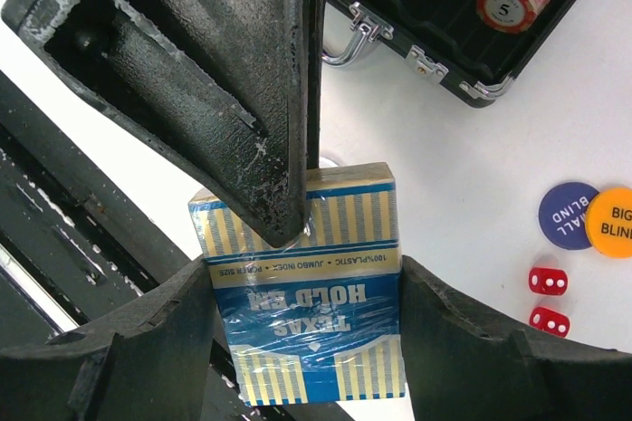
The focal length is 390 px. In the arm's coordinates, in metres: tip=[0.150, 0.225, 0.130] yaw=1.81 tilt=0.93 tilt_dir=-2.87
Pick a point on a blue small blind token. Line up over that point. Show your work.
Blue small blind token: at (565, 203)
Where the gripper would land: (309, 261)
Error right in the image: about 0.172 m
Error up in the image: about 0.031 m
Image right, in the arm's axes = (cos(yaw), sin(yaw)) = (cos(1.81), sin(1.81)) = (-0.237, 0.972)
Image up, in the arm's axes = (-sin(yaw), cos(yaw)) = (-0.972, -0.237)
Move = error right * image right + error up * image up = 0.172 * (-0.237, 0.972) + 0.031 * (-0.972, -0.237) = (-0.071, 0.160) m
New position = tip + move = (0.150, 0.225) + (-0.071, 0.160) = (0.079, 0.385) m
Length of the move = sqrt((-0.071)^2 + 0.160^2) = 0.175 m
Already lined up (within 0.02 m)? 0.175 >= 0.02, so no
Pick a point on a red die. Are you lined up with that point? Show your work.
Red die: at (546, 320)
Where the gripper would land: (309, 261)
Error right in the image: about 0.151 m
Error up in the image: about -0.047 m
Image right, in the arm's axes = (cos(yaw), sin(yaw)) = (cos(1.81), sin(1.81)) = (-0.237, 0.972)
Image up, in the arm's axes = (-sin(yaw), cos(yaw)) = (-0.972, -0.237)
Move = error right * image right + error up * image up = 0.151 * (-0.237, 0.972) + (-0.047) * (-0.972, -0.237) = (0.010, 0.158) m
New position = tip + move = (0.150, 0.225) + (0.010, 0.158) = (0.160, 0.383) m
Length of the move = sqrt(0.010^2 + 0.158^2) = 0.158 m
Lined up (within 0.02 m)? 0.158 >= 0.02, so no
